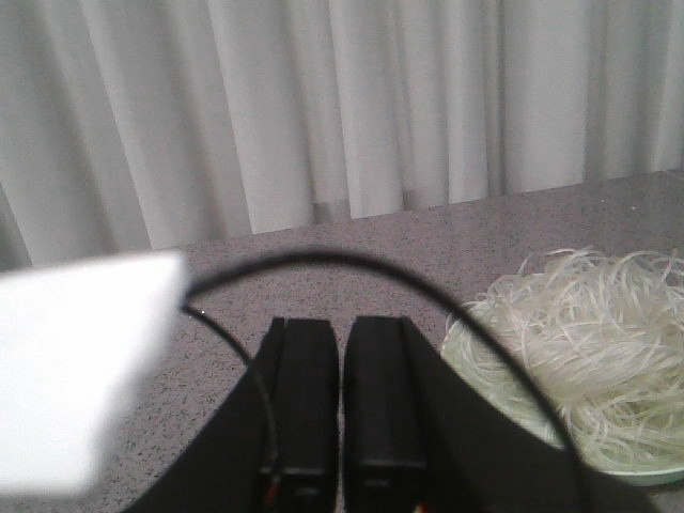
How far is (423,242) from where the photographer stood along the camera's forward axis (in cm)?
59.4

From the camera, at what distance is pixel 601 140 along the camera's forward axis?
702 mm

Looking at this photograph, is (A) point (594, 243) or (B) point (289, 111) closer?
(A) point (594, 243)

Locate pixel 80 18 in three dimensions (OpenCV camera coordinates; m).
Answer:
(-0.301, -0.246, 0.607)

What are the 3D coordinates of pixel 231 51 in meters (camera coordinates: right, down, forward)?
(-0.123, -0.200, 0.581)

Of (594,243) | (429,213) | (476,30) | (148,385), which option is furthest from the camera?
(429,213)

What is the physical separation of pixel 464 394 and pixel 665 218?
576 millimetres

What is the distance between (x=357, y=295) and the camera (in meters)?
0.507

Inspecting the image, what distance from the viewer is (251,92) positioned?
0.606 meters

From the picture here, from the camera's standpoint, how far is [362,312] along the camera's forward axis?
47.8 cm

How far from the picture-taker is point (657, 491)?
27.9cm

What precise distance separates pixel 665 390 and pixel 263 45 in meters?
0.504

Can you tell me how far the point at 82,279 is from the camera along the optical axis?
0.115 metres

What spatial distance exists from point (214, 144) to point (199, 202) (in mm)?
79

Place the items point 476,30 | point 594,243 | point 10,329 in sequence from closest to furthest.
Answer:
point 10,329
point 594,243
point 476,30

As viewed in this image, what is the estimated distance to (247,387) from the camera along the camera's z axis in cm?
8.6

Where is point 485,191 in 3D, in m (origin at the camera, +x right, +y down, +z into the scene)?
(0.188, -0.054, 0.691)

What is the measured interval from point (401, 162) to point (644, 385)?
0.446 m

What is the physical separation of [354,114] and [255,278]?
0.225 metres

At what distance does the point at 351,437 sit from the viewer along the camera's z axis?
0.083 meters

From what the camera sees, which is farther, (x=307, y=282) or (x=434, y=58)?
(x=434, y=58)

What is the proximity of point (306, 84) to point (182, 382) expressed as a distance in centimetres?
38.1

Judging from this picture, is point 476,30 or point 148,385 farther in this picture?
point 476,30
